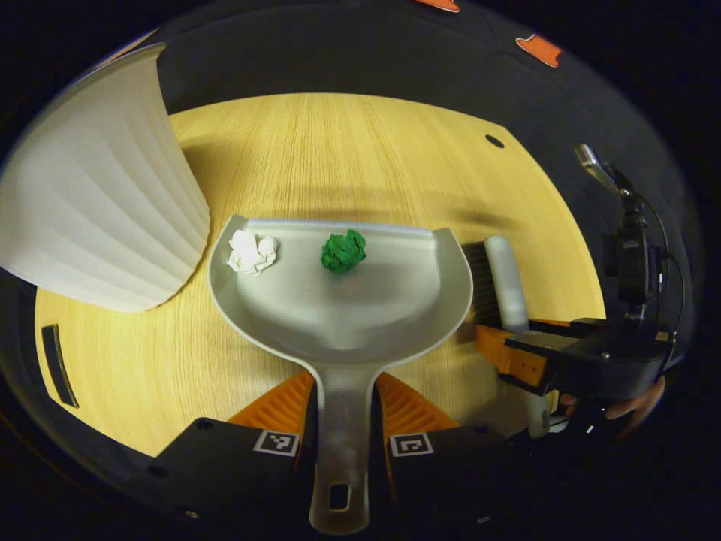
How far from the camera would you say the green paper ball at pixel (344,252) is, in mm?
170 mm
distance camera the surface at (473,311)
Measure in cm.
21.5 cm
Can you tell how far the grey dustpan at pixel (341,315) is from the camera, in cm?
17.3 cm
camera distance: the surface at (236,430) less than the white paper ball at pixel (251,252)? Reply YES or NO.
YES
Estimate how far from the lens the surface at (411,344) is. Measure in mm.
150 mm
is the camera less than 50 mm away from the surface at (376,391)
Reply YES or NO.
NO
